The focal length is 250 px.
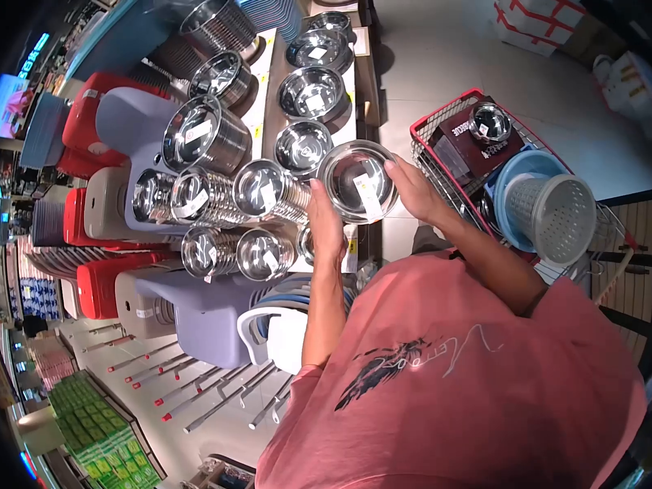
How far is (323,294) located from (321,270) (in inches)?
1.55

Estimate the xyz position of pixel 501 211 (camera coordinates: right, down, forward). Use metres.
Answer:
(0.510, -0.101, 0.597)

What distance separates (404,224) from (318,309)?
115.8 centimetres

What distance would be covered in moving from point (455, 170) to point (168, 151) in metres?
0.875

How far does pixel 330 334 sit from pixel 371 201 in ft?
0.756

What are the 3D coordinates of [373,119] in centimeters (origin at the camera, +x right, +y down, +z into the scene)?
(26.6, -72.4, 129.9)

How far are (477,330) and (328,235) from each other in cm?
23.5

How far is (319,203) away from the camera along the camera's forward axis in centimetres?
36.2

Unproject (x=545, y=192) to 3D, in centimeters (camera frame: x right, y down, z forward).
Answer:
(51.9, -13.0, 41.3)

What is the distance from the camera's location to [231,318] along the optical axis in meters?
0.794

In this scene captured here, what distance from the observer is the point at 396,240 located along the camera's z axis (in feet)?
4.630

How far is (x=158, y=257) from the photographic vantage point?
1.196 metres

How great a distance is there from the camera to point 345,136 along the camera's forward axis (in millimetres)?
668

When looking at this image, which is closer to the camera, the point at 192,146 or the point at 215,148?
the point at 215,148

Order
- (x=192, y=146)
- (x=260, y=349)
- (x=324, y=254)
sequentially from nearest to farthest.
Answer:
(x=324, y=254), (x=192, y=146), (x=260, y=349)

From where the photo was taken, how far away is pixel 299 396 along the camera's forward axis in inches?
12.64

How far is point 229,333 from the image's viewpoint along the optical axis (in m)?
0.805

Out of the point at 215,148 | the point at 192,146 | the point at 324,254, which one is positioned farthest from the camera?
the point at 192,146

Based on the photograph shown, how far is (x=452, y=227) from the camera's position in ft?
1.100

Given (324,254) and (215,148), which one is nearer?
(324,254)

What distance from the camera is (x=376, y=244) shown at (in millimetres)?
1383

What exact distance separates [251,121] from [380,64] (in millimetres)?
1339
